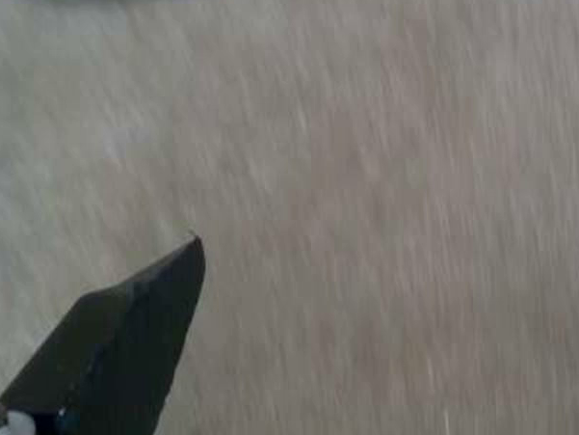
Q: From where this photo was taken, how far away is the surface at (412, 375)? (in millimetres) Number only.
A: 296
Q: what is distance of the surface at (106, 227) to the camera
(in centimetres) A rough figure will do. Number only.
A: 37
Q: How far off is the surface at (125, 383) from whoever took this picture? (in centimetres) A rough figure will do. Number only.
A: 9
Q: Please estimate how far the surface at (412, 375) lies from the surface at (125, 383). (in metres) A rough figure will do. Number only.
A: 0.24
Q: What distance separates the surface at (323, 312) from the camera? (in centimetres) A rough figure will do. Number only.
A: 32
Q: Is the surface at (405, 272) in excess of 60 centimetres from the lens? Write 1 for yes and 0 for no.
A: 0
